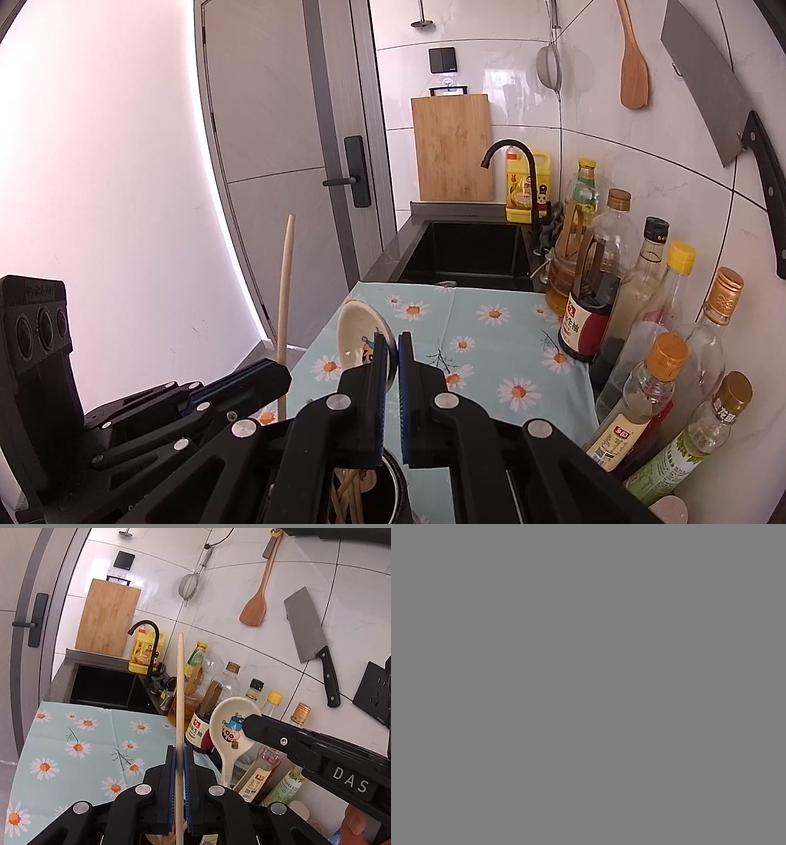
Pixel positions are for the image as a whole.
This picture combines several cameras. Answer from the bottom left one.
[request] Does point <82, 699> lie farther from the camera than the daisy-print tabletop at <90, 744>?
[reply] yes
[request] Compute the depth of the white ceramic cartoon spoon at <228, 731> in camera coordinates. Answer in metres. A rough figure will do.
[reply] 0.16 metres
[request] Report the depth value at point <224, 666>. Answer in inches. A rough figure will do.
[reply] 24 inches
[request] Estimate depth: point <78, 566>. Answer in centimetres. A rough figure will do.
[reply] 71 centimetres
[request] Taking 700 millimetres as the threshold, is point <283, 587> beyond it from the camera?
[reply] no
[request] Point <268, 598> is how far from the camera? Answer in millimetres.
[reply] 522 millimetres
